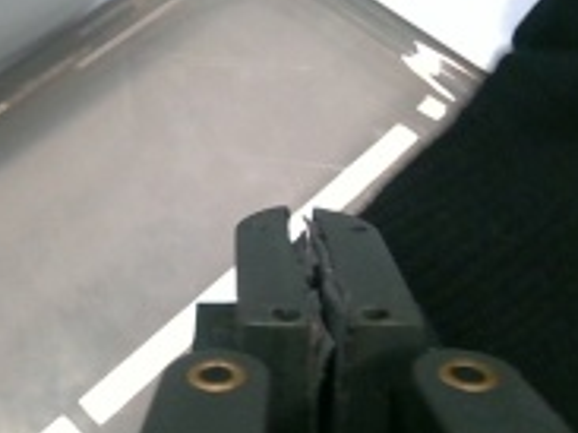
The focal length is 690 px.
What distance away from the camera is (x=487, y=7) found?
0.661 feet

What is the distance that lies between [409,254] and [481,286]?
1.4cm

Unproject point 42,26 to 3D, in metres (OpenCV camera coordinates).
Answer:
(-0.061, -0.047, 0.166)

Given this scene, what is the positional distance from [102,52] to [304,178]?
6.2 cm

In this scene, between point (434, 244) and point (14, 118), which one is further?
point (14, 118)

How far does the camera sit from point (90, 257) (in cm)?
14.3

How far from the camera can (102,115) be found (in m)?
0.16

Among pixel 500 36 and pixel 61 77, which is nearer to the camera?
pixel 61 77

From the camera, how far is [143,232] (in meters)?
0.15

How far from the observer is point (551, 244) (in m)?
0.14

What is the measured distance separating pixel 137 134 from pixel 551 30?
0.359 feet

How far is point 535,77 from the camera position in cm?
17.0

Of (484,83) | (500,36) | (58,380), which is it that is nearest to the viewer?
(58,380)

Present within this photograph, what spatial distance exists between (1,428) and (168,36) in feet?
0.34

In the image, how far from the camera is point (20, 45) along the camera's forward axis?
16.4cm

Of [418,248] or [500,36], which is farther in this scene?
[500,36]

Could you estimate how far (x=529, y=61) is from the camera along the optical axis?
0.571 ft

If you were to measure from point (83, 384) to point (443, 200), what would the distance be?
0.08 meters

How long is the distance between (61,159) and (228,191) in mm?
39

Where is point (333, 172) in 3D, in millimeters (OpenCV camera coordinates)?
(10, -10, 164)

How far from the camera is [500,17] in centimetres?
20.0

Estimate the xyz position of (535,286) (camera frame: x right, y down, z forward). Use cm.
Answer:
(4.6, 1.3, 13.3)

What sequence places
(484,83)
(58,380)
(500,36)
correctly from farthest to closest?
(500,36) > (484,83) > (58,380)
